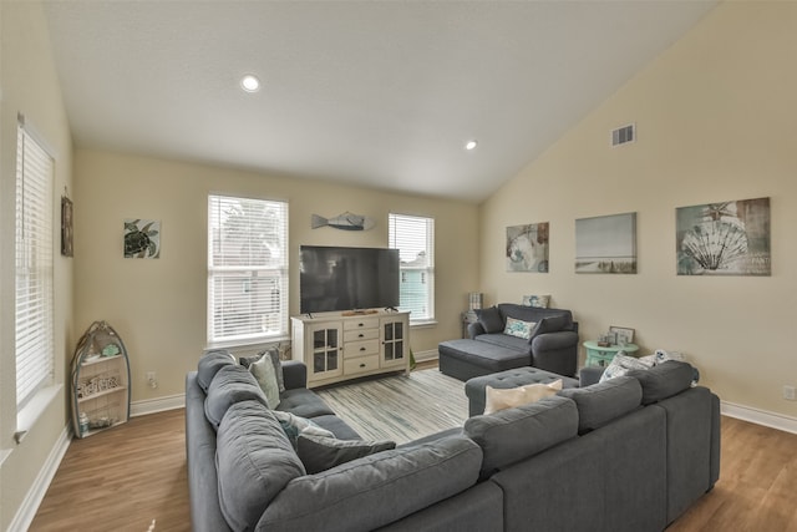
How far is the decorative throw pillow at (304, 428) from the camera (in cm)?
154.2
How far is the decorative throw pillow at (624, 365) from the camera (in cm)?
242.1
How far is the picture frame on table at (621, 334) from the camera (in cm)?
426.4
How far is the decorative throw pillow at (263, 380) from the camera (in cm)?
256.6
